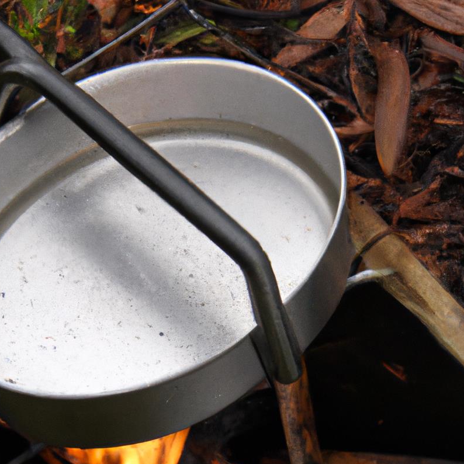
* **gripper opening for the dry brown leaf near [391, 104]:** 0.017 m
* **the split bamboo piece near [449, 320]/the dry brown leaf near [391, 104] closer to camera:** the split bamboo piece
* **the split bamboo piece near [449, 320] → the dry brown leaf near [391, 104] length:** 0.161 m
